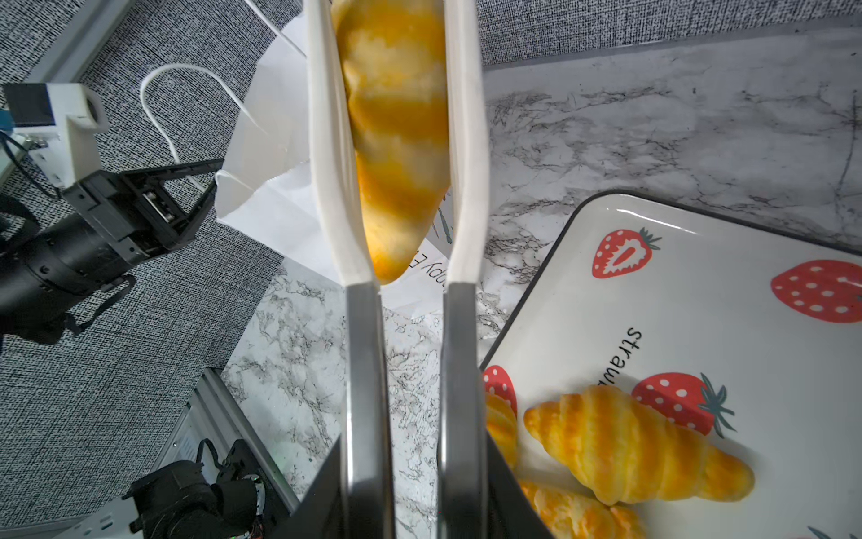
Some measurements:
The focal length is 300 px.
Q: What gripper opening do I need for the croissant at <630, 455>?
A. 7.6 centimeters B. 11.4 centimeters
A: A
